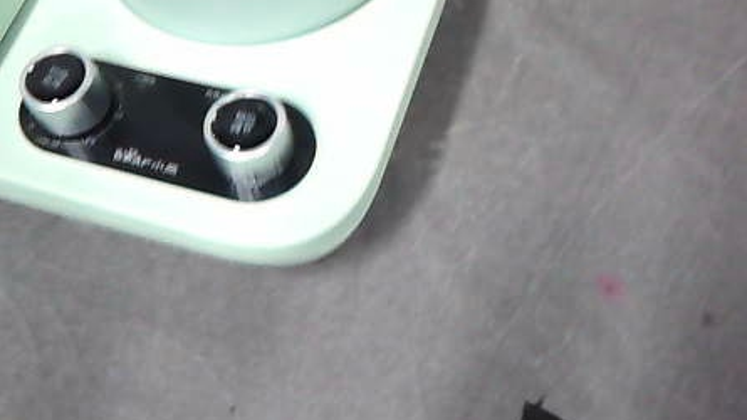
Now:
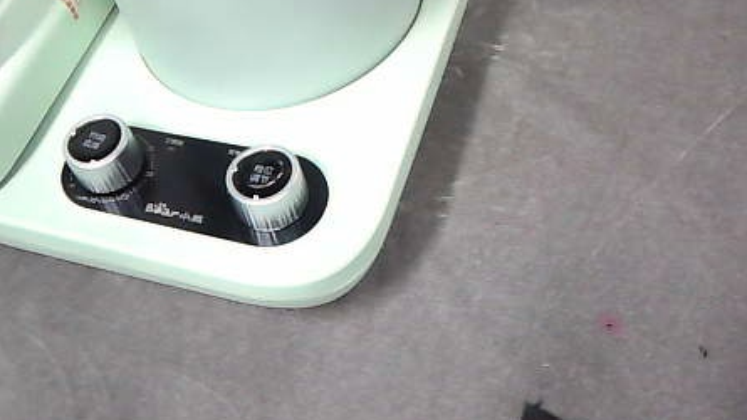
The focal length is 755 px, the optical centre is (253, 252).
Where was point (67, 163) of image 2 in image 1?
[25, 103]
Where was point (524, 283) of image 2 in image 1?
[520, 240]
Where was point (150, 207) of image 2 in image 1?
[119, 153]
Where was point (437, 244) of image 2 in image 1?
[429, 195]
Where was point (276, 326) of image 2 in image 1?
[256, 282]
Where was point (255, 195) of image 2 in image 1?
[237, 145]
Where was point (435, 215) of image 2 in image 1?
[428, 164]
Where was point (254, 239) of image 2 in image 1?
[234, 193]
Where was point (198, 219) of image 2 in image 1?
[173, 168]
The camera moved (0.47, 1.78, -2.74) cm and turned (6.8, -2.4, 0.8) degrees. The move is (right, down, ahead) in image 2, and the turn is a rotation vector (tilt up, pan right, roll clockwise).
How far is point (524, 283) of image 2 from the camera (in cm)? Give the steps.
In image 1: (520, 240)
Lens distortion: small
Without the rotation = (520, 240) rotated by (-6.8, 2.4, -0.8) degrees = (558, 326)
Disparity in y = 326 - 283 = 43 px
Pixels from centre = 326 - 252 = 74 px
Depth = (focal length · move down - pixels from centre · move ahead) / disparity = (755 · 1.78 - 74 · (-2.74)) / 43 = (1343.9 - (-202.76)) / 43 = 1546.66 / 43 = 36.0 cm
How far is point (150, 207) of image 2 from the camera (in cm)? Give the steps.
In image 1: (119, 153)
Lens distortion: small
Without the rotation = (119, 153) rotated by (-6.8, 2.4, -0.8) degrees = (152, 245)
Disparity in y = 245 - 207 = 38 px
Pixels from centre = 245 - 252 = -7 px
Depth = (focal length · move down - pixels from centre · move ahead) / disparity = (755 · 1.78 - (-7) · (-2.74)) / 38 = (1343.9 - 19.18) / 38 = 1324.72 / 38 = 34.9 cm
